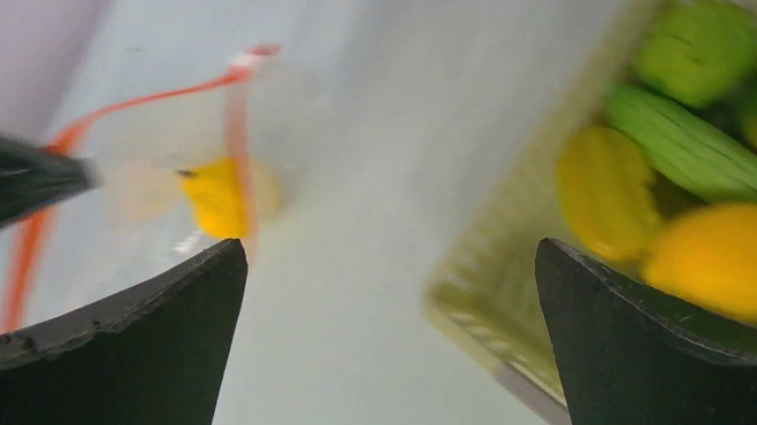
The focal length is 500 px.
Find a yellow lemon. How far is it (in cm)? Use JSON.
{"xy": [734, 260], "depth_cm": 27.1}
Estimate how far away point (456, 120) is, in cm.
42.5
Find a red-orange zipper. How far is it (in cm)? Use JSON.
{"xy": [130, 105], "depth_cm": 57.6}
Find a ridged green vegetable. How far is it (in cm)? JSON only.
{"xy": [693, 145], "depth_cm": 31.1}
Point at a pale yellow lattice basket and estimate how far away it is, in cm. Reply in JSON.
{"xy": [487, 260], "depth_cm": 35.7}
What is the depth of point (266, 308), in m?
0.436
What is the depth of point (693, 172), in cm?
31.2
